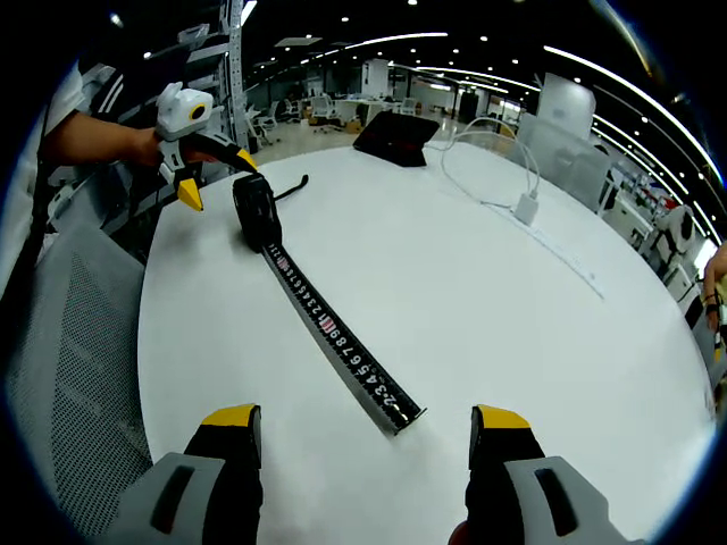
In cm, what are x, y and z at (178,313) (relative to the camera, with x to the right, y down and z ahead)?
(-20.7, 2.7, 20.4)

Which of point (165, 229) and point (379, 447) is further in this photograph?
point (165, 229)

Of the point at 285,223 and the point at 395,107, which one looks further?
the point at 395,107

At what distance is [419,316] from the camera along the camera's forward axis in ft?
0.711

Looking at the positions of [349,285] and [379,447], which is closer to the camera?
[379,447]

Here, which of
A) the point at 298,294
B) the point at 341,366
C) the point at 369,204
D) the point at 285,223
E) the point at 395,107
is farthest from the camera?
the point at 395,107

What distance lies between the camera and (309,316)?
0.670ft

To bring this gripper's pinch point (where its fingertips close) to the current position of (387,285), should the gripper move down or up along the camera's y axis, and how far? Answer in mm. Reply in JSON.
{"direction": "up", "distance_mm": 65}

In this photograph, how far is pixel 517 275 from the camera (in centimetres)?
26.3

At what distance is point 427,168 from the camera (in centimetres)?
50.2

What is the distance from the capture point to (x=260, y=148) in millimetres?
2930

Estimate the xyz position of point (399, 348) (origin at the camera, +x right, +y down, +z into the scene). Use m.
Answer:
(0.026, 0.049, 0.194)

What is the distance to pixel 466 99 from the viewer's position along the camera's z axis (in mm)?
3947

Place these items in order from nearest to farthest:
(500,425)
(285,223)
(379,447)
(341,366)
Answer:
(500,425), (379,447), (341,366), (285,223)

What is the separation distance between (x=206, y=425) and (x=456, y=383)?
0.172 metres

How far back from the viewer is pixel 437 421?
0.499 ft

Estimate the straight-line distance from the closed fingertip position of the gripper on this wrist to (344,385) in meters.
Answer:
0.051

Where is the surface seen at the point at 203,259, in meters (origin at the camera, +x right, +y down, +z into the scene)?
(-0.217, -0.039, 0.265)

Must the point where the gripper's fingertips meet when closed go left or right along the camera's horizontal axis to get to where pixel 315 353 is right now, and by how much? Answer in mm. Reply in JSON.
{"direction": "left", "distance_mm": 46}

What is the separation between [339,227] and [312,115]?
4.766 meters

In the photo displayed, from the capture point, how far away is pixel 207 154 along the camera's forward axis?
265 millimetres

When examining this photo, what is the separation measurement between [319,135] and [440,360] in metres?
4.069

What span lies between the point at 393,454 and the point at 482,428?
0.086 metres

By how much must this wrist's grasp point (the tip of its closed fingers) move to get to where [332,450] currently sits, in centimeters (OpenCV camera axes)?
(-2.8, 4.8, 1.1)

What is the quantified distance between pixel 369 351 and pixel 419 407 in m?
0.060

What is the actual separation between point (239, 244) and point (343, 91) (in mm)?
6027

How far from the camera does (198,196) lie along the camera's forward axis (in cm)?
22.8
